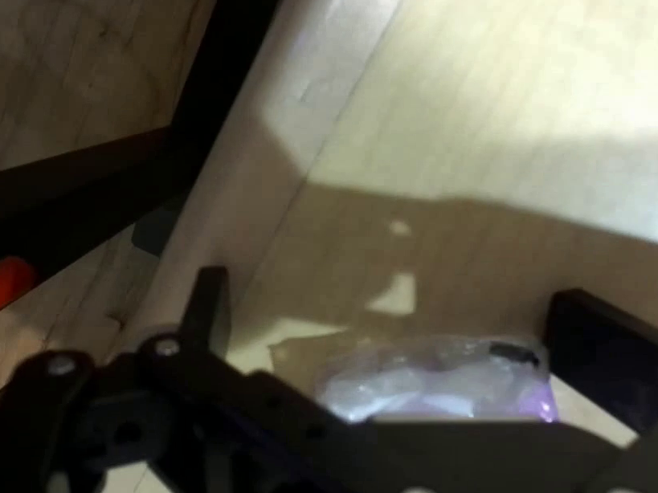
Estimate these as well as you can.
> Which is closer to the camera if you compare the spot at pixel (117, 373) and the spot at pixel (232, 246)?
the spot at pixel (117, 373)
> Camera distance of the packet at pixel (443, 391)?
0.143 m
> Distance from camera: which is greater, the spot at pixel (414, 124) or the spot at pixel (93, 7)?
the spot at pixel (93, 7)
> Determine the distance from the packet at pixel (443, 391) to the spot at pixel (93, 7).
0.796 m
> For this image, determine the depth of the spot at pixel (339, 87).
0.137 m
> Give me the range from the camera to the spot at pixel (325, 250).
0.148 m
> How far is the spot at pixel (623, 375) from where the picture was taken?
0.134 m
